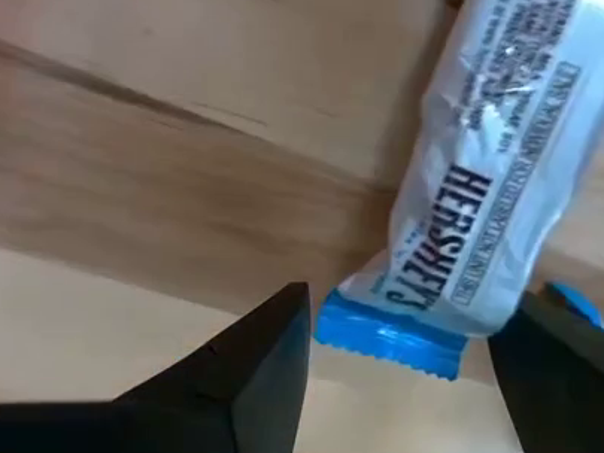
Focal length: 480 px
**Question:** Based on this wrist cam shot, is the blue-and-white bar left of where the TCP is now? Yes or no?
**Answer:** no

**Question:** In the camera's picture, would you move the gripper up or down to point at the blue-and-white bar?
**Answer:** Up, in the camera frame.

